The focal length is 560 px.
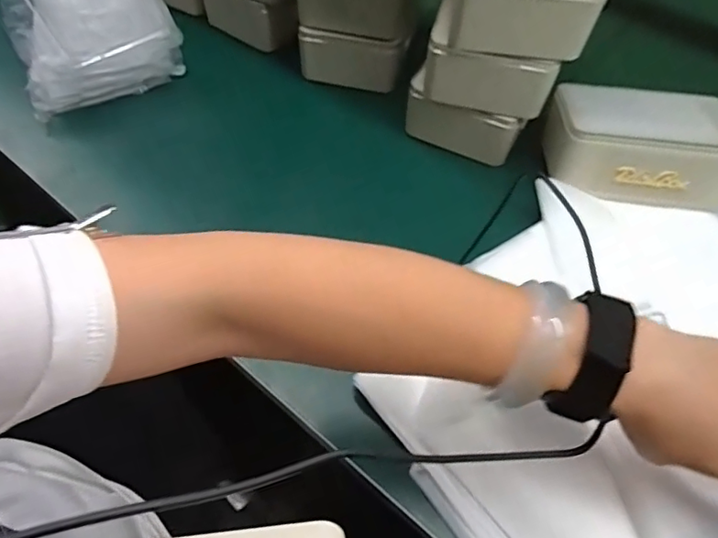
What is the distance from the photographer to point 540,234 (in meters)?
0.466

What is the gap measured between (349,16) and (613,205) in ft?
0.948

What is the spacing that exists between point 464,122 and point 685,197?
187 mm

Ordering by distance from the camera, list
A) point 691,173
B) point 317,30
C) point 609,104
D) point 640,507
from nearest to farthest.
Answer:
point 640,507
point 691,173
point 609,104
point 317,30

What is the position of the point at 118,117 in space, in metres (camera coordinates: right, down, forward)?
(-0.260, -0.162, 0.593)

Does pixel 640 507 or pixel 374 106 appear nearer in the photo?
pixel 640 507

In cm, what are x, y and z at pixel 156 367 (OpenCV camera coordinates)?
(-9.5, 4.6, 25.1)

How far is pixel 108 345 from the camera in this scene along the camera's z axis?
0.217 meters

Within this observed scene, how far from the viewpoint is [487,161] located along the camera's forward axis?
535 mm

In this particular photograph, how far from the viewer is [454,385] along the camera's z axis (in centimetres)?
39.0

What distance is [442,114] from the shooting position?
1.716ft

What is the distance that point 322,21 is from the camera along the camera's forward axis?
551 millimetres

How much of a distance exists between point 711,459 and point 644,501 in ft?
0.274

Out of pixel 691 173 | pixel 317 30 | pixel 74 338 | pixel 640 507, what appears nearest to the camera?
pixel 74 338

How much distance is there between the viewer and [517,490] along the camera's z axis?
372 mm

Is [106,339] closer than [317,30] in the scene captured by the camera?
Yes

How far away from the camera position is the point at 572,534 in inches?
13.98

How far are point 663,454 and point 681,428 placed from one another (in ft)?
0.071

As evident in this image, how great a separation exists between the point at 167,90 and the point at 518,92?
363 mm

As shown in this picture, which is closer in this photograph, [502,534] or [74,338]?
[74,338]

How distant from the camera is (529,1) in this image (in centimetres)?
41.7

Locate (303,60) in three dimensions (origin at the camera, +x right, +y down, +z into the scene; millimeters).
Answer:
(-59, -214, 589)

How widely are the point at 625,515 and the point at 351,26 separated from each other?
0.462m
